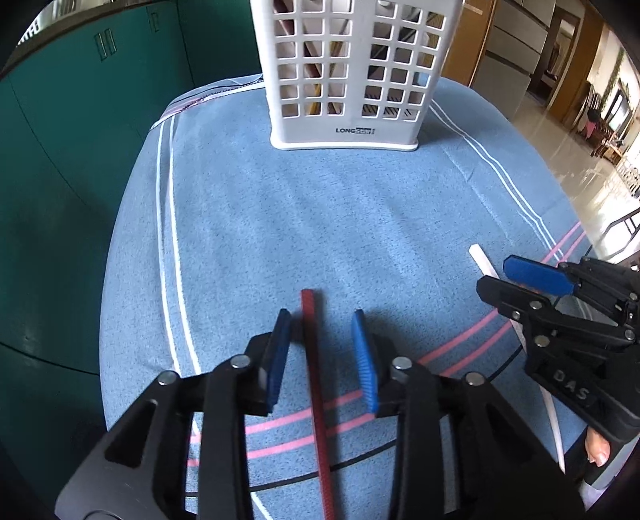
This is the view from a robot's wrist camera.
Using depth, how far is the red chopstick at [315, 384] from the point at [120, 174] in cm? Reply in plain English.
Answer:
About 78.3 centimeters apart.
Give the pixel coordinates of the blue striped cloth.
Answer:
[320, 223]
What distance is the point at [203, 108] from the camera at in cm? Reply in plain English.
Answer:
The camera is 23.4 centimeters from the point at [203, 108].
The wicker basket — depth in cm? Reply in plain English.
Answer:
I can't find the wicker basket in this picture.
